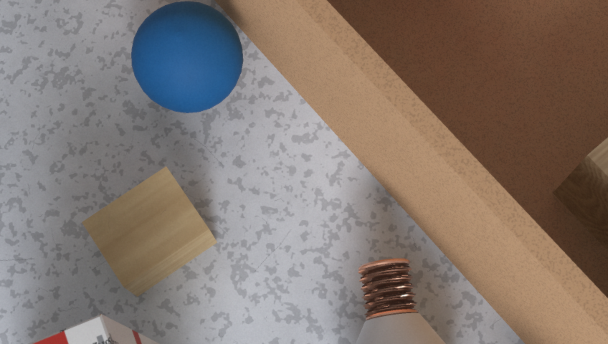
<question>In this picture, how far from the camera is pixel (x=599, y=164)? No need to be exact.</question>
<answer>about 415 millimetres</answer>
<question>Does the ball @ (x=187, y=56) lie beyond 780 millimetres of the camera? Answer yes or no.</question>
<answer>no</answer>
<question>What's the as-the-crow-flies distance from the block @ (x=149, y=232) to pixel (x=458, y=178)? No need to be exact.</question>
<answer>about 161 millimetres</answer>
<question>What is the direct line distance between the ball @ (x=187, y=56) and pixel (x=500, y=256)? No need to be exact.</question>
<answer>about 176 millimetres</answer>
